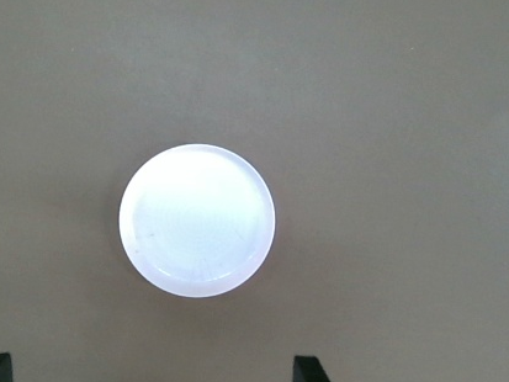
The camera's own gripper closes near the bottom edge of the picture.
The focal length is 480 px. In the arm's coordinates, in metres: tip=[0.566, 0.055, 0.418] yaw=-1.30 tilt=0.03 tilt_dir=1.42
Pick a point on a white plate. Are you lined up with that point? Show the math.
White plate: pixel (197, 219)
Going straight down, the gripper lands at: (185, 207)
Gap right in the picture ≈ 0.016 m
Gap up in the picture ≈ -0.015 m
Picture right, in the arm's axes = (cos(yaw), sin(yaw)) = (cos(-1.30), sin(-1.30)) = (0.267, -0.964)
Picture up, in the arm's axes = (-sin(yaw), cos(yaw)) = (0.964, 0.267)
Move = gap right × picture right + gap up × picture up = 0.016 × (0.267, -0.964) + (-0.015) × (0.964, 0.267) = (-0.010, -0.019) m
Goal = tip + move = (0.566, 0.055) + (-0.010, -0.019) = (0.556, 0.036) m
Length of the move = √((-0.010)² + (-0.019)²) = 0.021 m
Lined up (within 0.02 m)? 0.021 ≥ 0.02, so no
